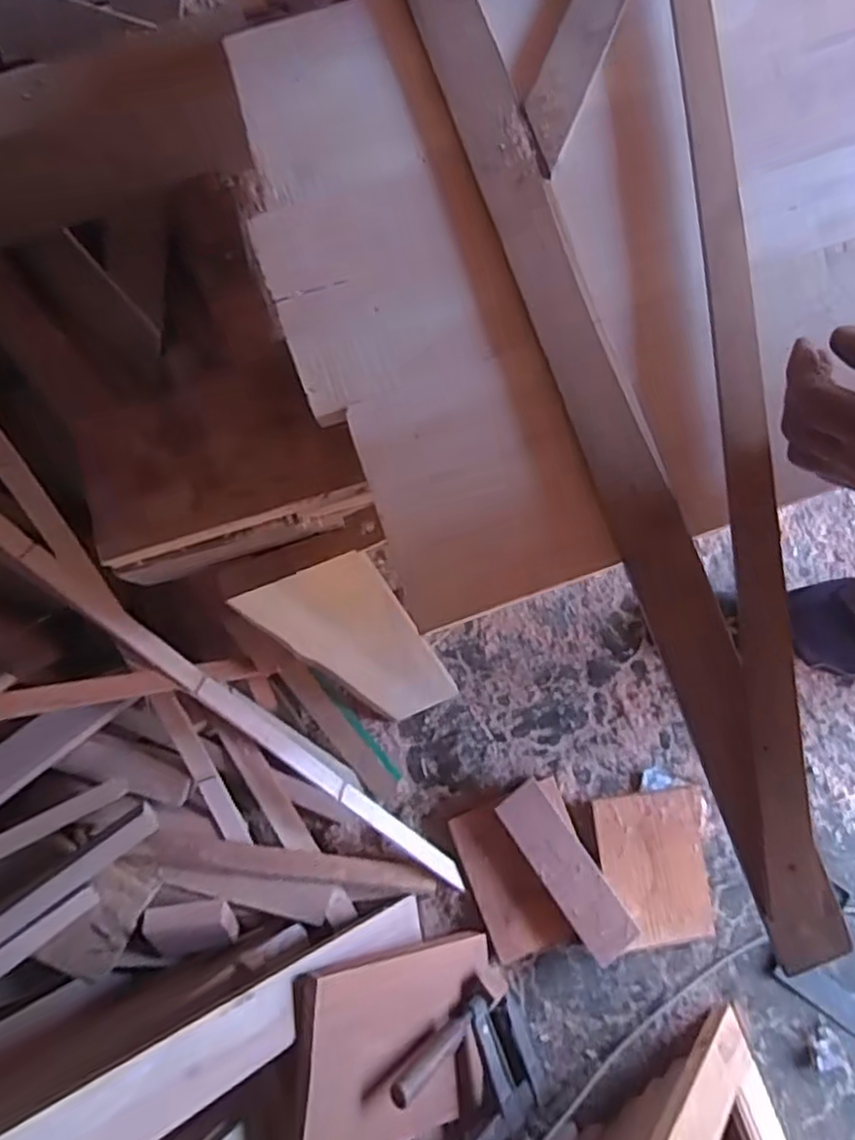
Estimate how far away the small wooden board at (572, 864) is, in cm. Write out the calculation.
Opposite edges: (515, 788), (626, 953)
Actual span ≈ 29.0 cm
Span in the image = sqrt((626 - 515)^2 + (953 - 788)^2) = 199 px
Focal length ≈ 690 px
Depth = focal length * actual span / span in the image = 690 * 29.0 / 199 = 100.6 cm
